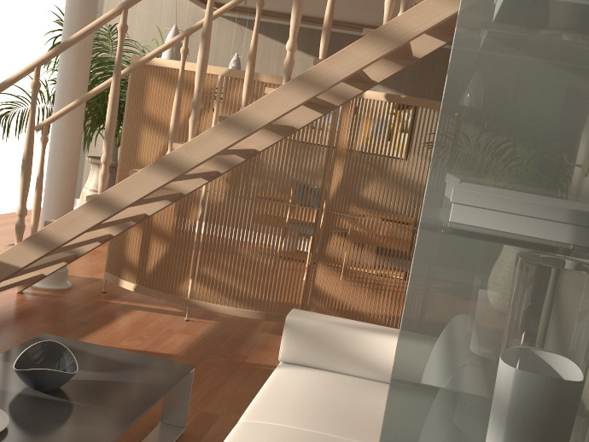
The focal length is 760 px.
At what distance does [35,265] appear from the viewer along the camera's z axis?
4.38 metres

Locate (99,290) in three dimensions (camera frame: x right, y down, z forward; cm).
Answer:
(-137, 49, 535)

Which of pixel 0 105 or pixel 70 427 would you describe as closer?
pixel 70 427

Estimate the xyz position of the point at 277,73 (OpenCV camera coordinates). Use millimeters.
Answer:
(-186, -1577, 8144)

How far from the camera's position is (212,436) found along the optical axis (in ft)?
10.7

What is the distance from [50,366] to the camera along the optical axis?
2.85m

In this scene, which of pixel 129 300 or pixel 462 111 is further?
pixel 129 300

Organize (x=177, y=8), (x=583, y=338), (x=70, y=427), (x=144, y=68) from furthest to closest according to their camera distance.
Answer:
(x=177, y=8) > (x=144, y=68) > (x=70, y=427) > (x=583, y=338)

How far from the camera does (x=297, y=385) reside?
2905mm

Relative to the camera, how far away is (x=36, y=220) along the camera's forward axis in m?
4.90

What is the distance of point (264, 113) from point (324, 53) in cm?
103

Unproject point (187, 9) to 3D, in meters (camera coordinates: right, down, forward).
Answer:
(-1.16, -2.28, 8.25)

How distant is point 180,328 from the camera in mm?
4763

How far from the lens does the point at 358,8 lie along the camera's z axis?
6876 millimetres

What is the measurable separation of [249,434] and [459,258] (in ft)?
5.26

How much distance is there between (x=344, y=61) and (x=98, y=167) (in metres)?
4.30

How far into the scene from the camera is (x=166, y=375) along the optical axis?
10.0 feet

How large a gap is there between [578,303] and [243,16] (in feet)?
24.9

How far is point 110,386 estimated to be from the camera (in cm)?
285

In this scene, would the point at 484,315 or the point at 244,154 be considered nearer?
the point at 484,315

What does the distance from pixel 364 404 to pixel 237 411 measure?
0.96 meters

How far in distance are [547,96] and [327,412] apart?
1.93 meters

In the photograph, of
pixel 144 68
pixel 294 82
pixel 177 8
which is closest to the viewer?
pixel 294 82
